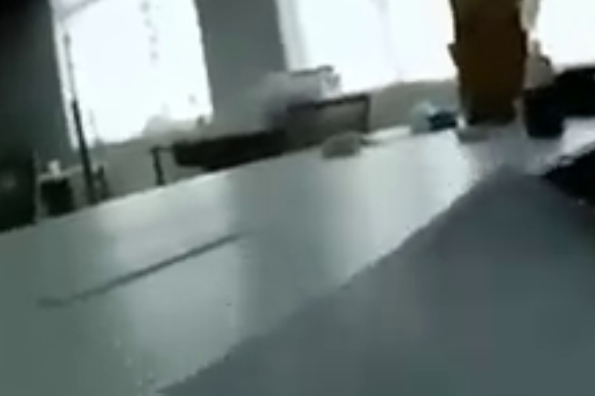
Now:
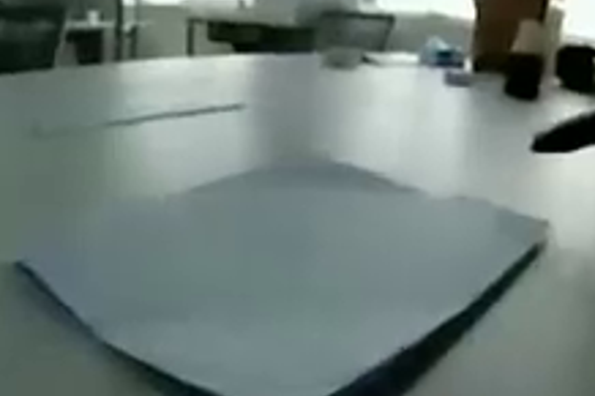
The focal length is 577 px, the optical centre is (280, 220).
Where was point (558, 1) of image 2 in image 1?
[534, 32]
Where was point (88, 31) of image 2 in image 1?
[54, 181]
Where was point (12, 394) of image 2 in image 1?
out of view
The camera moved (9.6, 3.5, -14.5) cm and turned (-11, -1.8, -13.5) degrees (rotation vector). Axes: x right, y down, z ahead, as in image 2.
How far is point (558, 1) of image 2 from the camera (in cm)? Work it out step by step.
Match in image 1: (534, 32)
Lens distortion: too large to triangulate
Depth by eye ≈ 162.7 cm
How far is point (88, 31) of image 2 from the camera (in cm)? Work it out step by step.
Match in image 1: (54, 181)
Lens distortion: too large to triangulate
Depth by eye ≈ 334.1 cm
